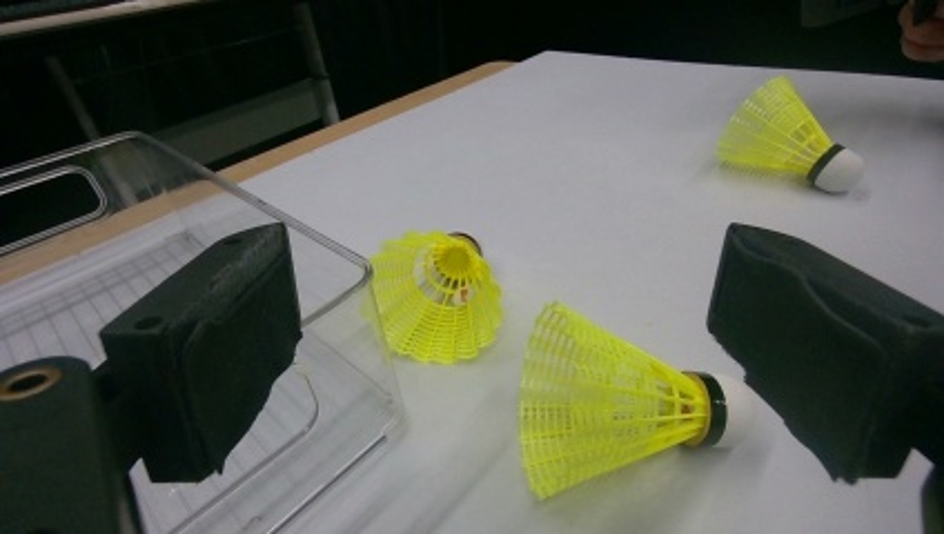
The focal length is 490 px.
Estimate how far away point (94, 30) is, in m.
0.994
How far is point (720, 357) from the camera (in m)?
0.214
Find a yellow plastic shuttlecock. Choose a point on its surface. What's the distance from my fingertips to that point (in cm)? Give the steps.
Where the fingertips would meet: pixel (493, 246), depth ≈ 10.8 cm
Yellow plastic shuttlecock: pixel (775, 139), depth ≈ 31.3 cm
Forward = object depth - fingertip depth = 31.3 - 10.8 = 20.5 cm
Right of the fingertips ≈ 19.4 cm
Down from the fingertips ≈ -7.9 cm
Distance = √(forward² + right² + down²) = √(20.5² + 19.4² + (-7.9)²) = 29.3 cm
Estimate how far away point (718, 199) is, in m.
0.322
